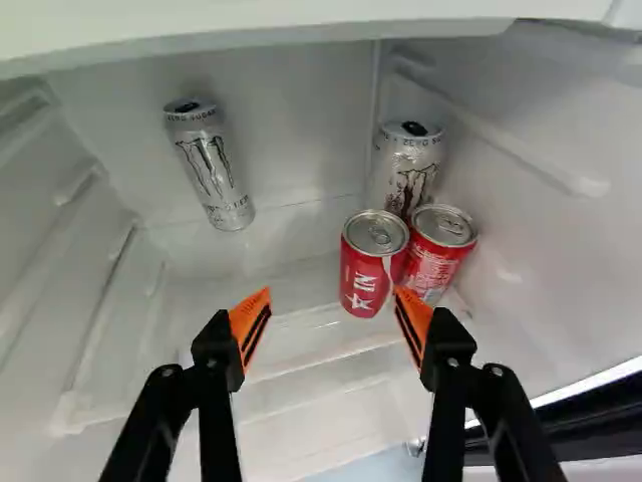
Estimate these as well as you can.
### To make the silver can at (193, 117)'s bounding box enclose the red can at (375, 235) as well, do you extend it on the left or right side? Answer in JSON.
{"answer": "right"}

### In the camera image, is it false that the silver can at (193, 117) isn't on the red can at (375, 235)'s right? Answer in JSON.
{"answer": "no"}

